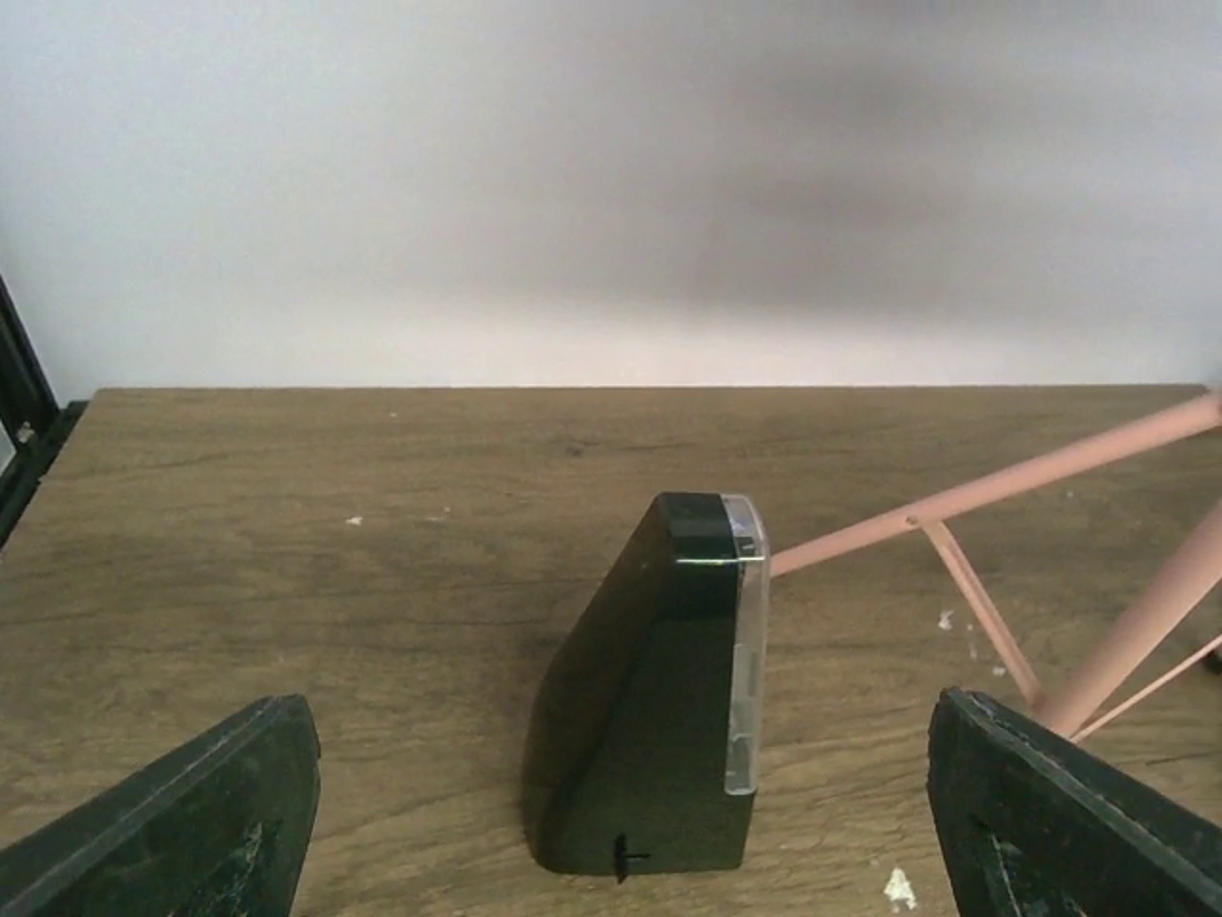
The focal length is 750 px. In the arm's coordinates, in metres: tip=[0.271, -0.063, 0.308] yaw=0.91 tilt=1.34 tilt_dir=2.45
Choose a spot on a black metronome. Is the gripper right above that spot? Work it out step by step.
Black metronome: pixel (642, 746)
Where the gripper would land: below the picture
Gap right in the picture: about 0.030 m
Gap up in the picture: about 0.115 m
Picture right, in the arm's axes = (cos(yaw), sin(yaw)) = (cos(0.91), sin(0.91)) = (0.614, 0.790)
Picture up, in the arm's axes = (-sin(yaw), cos(yaw)) = (-0.790, 0.614)
Move = gap right * picture right + gap up * picture up = 0.030 * (0.614, 0.790) + 0.115 * (-0.790, 0.614) = (-0.072, 0.094) m
Target = tip + move = (0.271, -0.063) + (-0.072, 0.094) = (0.199, 0.031) m
Distance to move = sqrt((-0.072)^2 + 0.094^2) = 0.118 m
Lined up (within 0.02 m)? 0.118 >= 0.02, so no
